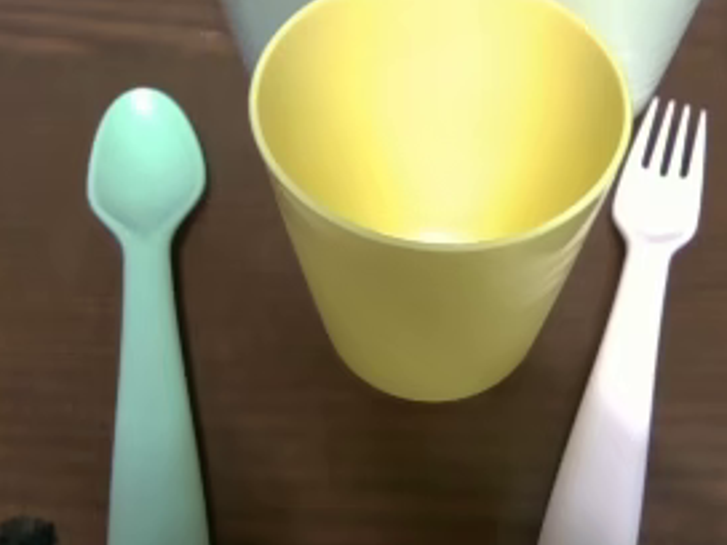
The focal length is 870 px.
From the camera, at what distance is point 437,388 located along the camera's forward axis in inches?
8.44

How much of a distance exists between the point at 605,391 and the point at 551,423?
1.6 centimetres

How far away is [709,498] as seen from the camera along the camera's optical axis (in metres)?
0.205

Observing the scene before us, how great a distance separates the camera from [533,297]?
0.181 metres

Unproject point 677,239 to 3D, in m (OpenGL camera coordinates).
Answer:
(0.091, 0.010, -0.243)

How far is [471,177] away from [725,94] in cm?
11.6

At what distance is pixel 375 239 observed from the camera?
0.151 meters

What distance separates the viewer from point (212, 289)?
24.6 centimetres

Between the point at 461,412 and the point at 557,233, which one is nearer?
the point at 557,233

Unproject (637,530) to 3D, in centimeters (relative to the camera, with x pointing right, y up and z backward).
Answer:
(6.5, -6.1, -20.0)

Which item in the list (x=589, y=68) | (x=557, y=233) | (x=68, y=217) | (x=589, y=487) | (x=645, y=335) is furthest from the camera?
(x=68, y=217)

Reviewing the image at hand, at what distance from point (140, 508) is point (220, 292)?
0.065 metres

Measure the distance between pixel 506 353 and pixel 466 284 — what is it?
0.050 m

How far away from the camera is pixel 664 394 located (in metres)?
0.222

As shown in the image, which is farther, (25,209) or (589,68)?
(25,209)

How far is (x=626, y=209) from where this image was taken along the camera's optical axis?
249mm

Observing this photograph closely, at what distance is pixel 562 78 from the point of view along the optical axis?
7.35 inches

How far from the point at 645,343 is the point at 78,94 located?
7.66 inches

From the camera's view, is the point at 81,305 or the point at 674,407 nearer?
the point at 674,407

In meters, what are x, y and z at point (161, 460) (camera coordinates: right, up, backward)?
(-0.046, -0.044, -0.210)

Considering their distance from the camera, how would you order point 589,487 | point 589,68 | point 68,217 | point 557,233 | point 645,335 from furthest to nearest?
point 68,217 → point 645,335 → point 589,487 → point 589,68 → point 557,233

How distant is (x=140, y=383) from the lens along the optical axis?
0.222 metres
